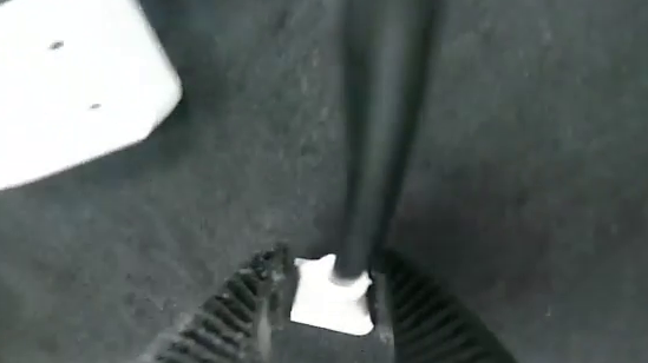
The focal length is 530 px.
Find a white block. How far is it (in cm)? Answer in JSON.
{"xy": [71, 80], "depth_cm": 10.5}
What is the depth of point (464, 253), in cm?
13.8
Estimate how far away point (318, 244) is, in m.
0.14
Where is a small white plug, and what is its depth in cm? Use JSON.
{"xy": [333, 297], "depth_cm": 12.3}
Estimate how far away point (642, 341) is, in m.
0.15
